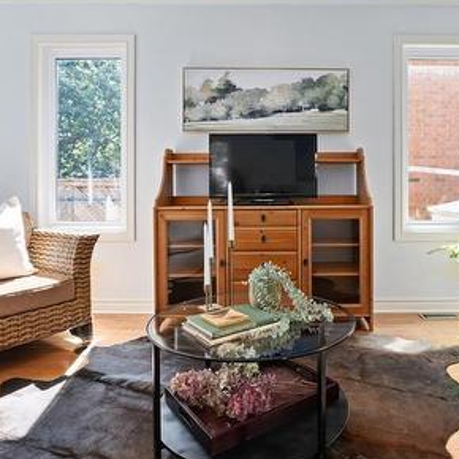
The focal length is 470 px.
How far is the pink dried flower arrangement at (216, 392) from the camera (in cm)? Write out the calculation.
Endpoints: (166, 388), (277, 388)
True size ≈ 38.4 cm
Apparent size = 277 - 166 = 111 px
Depth = focal length * true size / apparent size = 470 * 38.4 / 111 = 162.6 cm
